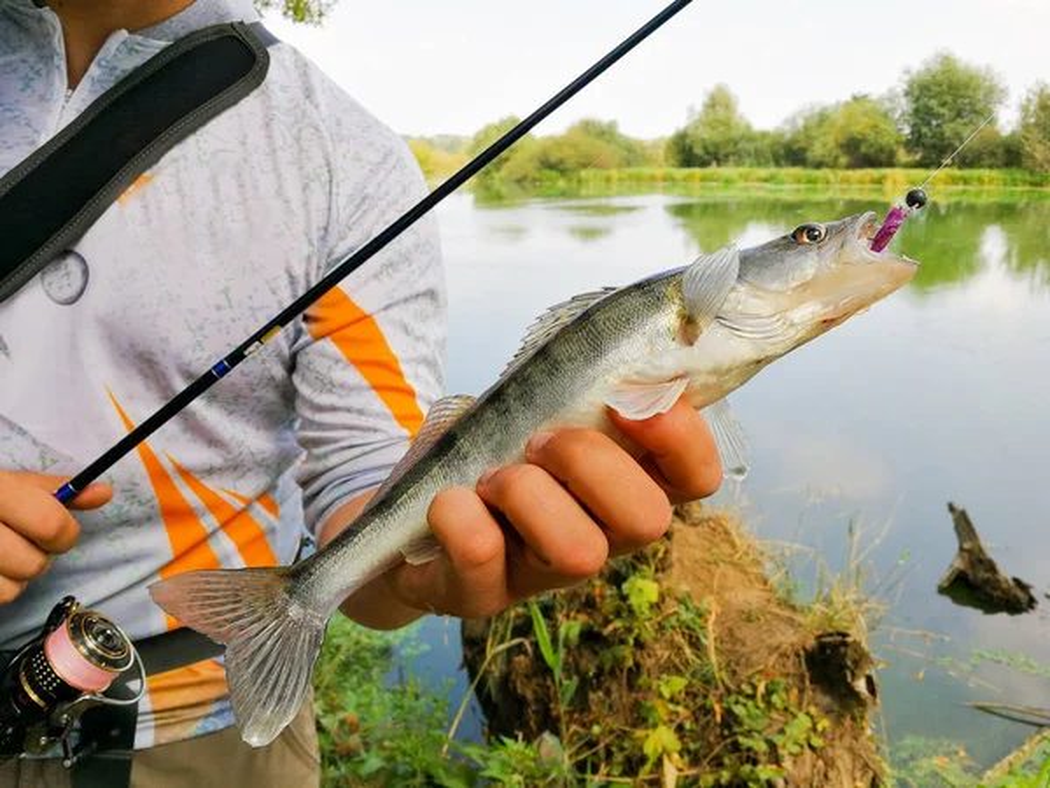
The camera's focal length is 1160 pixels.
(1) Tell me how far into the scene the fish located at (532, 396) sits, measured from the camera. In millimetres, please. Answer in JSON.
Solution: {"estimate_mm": 378}
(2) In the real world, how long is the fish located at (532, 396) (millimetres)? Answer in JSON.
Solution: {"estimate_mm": 255}
